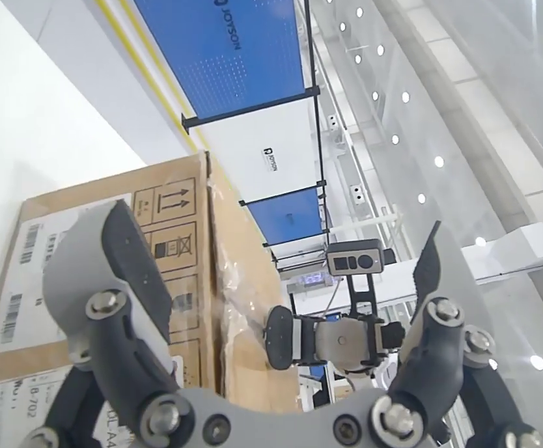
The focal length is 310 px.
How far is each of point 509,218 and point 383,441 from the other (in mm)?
6919

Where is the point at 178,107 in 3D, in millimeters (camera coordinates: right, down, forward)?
(-735, -918, 2426)

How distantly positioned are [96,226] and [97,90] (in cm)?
166.1

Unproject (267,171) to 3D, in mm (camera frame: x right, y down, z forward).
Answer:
(-39, -563, 3323)

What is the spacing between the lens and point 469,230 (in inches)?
228.26

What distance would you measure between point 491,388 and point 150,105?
87.60 inches

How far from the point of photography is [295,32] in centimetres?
199.4

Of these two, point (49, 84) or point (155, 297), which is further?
point (49, 84)

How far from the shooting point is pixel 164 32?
1890mm

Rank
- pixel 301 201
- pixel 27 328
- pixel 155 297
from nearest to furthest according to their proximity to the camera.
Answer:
1. pixel 155 297
2. pixel 27 328
3. pixel 301 201

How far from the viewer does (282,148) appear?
3.004 meters

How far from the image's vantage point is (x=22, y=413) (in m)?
0.173

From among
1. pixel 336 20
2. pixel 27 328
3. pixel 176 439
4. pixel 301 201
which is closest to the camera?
pixel 176 439

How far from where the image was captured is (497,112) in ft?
17.603

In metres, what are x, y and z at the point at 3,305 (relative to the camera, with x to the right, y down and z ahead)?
(-0.184, 0.056, 0.213)

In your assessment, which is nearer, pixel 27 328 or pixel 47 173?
pixel 27 328

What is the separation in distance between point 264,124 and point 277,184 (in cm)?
96.2

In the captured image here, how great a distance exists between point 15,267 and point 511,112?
7.170m

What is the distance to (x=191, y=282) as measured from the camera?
18.9 cm

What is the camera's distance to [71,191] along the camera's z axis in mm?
246

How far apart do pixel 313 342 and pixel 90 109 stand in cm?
38.0

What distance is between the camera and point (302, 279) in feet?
19.264

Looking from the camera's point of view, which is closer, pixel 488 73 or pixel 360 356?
pixel 360 356
